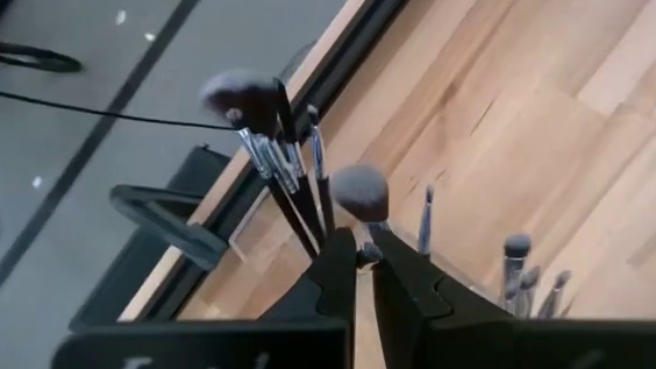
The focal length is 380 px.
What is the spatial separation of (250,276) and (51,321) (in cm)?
148.9

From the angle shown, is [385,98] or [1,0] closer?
[385,98]

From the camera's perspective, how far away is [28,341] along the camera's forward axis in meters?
1.372

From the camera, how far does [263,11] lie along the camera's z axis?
4.139 feet

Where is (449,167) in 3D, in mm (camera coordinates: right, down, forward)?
(83, -12, 255)

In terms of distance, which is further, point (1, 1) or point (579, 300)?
point (1, 1)

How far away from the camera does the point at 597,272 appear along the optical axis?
225mm

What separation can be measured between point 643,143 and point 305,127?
0.705 feet

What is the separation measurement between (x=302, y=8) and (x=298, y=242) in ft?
3.715

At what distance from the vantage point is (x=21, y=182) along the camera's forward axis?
4.780ft

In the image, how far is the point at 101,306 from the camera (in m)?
0.723

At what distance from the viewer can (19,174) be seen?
1.464m

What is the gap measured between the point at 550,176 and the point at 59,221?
1626 mm

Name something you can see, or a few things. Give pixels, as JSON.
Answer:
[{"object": "round-headed brush", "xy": [358, 191]}, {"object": "ferrule", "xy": [379, 225]}, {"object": "narrow slit", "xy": [365, 263]}]

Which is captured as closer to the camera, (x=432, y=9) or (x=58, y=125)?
(x=432, y=9)

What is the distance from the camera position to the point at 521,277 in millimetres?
236

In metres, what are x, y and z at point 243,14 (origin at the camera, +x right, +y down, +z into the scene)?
(-0.289, -0.581, 1.280)

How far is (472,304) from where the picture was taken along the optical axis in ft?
0.206
